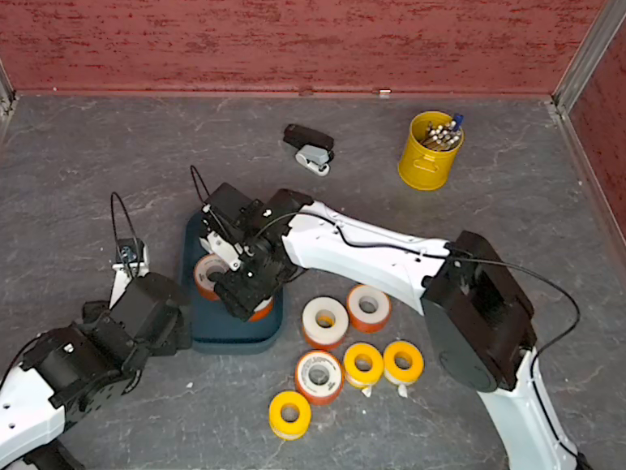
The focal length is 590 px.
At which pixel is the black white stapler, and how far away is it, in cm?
(314, 153), 109.8 cm
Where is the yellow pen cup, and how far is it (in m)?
(435, 139), 0.944 m
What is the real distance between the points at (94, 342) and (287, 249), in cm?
22.6
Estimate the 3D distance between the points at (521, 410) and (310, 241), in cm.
26.3
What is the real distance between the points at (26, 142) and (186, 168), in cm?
33.3
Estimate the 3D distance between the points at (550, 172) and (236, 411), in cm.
73.3
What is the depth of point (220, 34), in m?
1.15
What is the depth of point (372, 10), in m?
1.10
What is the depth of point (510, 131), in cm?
118.3
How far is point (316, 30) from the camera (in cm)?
114.4
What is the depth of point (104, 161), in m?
1.12
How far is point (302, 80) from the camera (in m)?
1.25
